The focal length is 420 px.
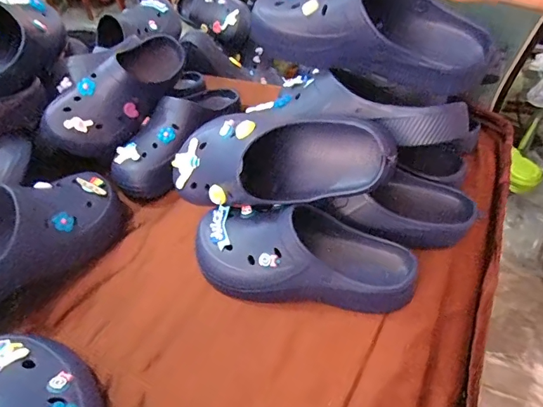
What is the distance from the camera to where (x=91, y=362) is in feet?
1.475

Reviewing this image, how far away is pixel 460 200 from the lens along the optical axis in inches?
21.04

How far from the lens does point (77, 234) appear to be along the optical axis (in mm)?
524

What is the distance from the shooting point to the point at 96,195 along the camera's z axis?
57.7 cm

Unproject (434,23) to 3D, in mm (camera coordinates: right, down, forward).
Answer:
(184, -203, 472)

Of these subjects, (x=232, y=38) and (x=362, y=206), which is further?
(x=232, y=38)

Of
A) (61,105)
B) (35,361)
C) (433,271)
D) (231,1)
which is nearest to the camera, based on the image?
(35,361)

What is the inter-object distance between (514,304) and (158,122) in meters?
1.074

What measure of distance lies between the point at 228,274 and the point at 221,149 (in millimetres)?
148

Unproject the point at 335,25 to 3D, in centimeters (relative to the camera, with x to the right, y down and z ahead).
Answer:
(6.9, -19.3, 45.3)

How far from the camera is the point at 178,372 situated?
0.434 meters

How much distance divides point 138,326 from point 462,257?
1.299 feet

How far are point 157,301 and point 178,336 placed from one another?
0.063 meters

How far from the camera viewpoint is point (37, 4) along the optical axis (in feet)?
2.410

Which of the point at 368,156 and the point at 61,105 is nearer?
the point at 368,156

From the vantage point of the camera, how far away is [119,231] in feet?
1.899

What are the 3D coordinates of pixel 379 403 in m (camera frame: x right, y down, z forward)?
(0.103, 0.191, 0.399)

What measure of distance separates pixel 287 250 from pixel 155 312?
0.613ft

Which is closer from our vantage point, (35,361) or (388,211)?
(35,361)

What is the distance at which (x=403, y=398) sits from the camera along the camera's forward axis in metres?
0.401

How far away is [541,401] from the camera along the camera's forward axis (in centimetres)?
95.4

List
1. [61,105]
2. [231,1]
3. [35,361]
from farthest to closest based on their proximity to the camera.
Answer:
[231,1]
[61,105]
[35,361]

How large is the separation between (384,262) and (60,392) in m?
0.360
